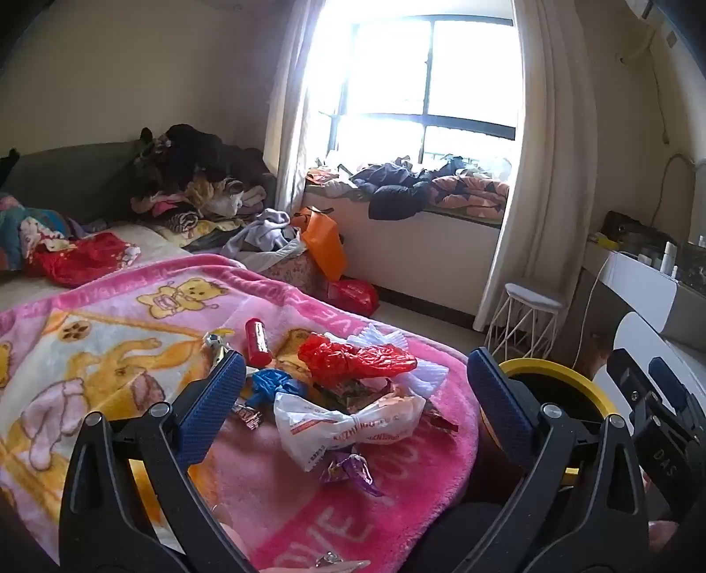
Q: Pixel (x=220, y=89) or pixel (x=183, y=213), farther from camera?
A: Pixel (x=220, y=89)
Q: Pixel (x=494, y=457): less than 0.6 m from camera?
A: Yes
Q: camera to pixel (x=463, y=277) distance pls
A: About 1.54 m
Q: the camera and pixel (x=390, y=251) less than 2.4 m apart?
A: Yes
Q: Please report the distance between the lens and pixel (x=376, y=392).
A: About 0.33 m
Q: Give me the depth of pixel (x=200, y=409).
A: About 0.07 m
